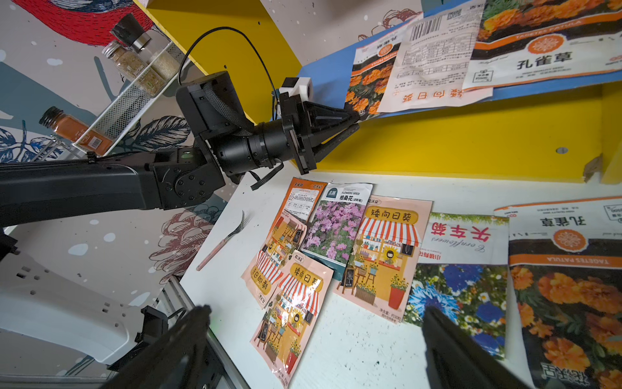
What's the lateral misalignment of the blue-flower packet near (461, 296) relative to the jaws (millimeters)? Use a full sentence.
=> Lining my fingers up with the blue-flower packet near (461, 296) takes a sideways move of 174 mm right.
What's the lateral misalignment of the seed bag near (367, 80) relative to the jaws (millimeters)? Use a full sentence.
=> Lining my fingers up with the seed bag near (367, 80) takes a sideways move of 82 mm right.
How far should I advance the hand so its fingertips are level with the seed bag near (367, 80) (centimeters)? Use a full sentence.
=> The forward distance from the fingertips along the gripper's pointing direction to the seed bag near (367, 80) is 31.3 cm.
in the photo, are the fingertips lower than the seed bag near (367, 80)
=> Yes.
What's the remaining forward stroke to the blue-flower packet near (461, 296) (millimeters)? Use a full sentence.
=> Looking down the gripper's axis, the fingertips are behind the blue-flower packet near (461, 296) by 118 mm.
